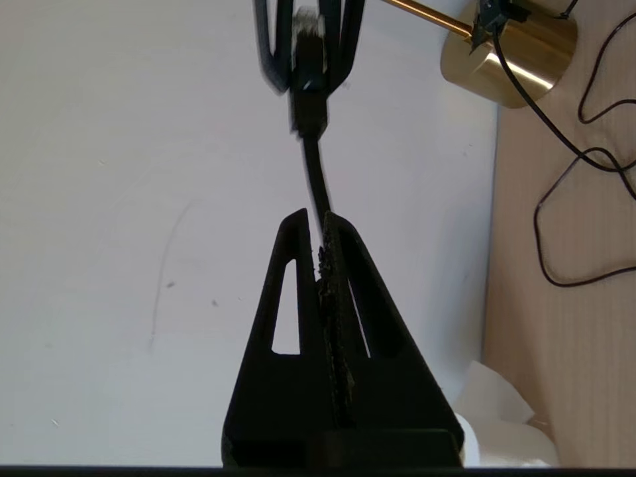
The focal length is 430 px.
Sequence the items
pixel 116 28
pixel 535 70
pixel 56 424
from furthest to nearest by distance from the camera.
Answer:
pixel 535 70
pixel 116 28
pixel 56 424

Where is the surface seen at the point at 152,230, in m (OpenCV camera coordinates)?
(-0.167, -0.008, 0.420)

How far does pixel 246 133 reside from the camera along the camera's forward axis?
48.5cm

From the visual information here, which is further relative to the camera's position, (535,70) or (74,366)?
(535,70)

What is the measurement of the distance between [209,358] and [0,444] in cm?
18.6

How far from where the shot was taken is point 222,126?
0.47 m

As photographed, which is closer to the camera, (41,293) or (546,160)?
(41,293)

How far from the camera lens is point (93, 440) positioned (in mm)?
358

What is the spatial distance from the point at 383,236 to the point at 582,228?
206 mm

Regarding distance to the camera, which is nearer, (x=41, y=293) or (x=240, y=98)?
(x=41, y=293)

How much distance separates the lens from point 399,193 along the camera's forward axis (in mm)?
544

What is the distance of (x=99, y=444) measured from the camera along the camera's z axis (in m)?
0.36

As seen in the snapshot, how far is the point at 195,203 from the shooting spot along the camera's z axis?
1.455 feet

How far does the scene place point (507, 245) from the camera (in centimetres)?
55.8

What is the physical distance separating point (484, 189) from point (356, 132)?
7.72 inches

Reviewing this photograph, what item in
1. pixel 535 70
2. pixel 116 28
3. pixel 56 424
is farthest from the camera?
pixel 535 70

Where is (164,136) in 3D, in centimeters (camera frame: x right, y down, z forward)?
(-16.5, -11.0, 44.7)

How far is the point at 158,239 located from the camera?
420 mm

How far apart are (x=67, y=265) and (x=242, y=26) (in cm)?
34.4

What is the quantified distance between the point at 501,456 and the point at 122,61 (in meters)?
0.54

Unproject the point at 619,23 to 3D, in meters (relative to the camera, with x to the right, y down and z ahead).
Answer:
(0.332, -0.238, 0.506)

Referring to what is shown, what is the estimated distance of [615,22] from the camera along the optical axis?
512mm

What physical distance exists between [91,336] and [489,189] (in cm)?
51.8
